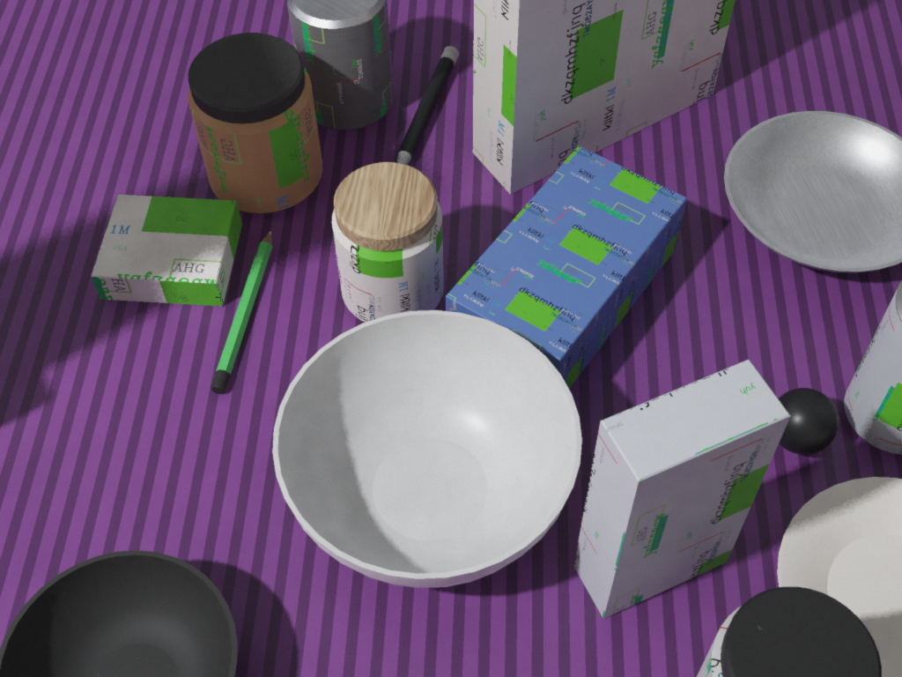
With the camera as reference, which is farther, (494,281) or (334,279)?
(334,279)

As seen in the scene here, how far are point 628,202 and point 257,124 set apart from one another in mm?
263

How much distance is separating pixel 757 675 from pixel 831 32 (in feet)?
2.106

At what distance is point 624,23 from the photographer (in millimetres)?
821

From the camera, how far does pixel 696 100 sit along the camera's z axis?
0.945m

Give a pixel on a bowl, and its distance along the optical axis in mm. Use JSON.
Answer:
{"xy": [427, 448], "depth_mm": 762}

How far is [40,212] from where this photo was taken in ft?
2.913

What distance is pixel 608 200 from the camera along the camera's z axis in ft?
2.666

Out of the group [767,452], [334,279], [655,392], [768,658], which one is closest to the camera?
[768,658]

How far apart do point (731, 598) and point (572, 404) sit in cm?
15.2

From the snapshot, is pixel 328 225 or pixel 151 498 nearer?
pixel 151 498

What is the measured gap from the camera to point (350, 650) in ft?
2.259

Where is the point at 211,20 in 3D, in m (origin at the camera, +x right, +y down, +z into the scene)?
(-0.207, -0.275, 1.013)

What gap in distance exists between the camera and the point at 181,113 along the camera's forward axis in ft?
3.110

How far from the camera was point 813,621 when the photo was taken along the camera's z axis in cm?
55.9

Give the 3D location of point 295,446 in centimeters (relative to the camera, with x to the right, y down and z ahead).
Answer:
(-9.5, 6.6, 71.7)

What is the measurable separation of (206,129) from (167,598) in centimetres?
32.7

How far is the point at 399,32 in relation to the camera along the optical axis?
1.002 metres

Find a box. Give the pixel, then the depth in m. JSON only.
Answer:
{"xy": [168, 250], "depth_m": 0.829}
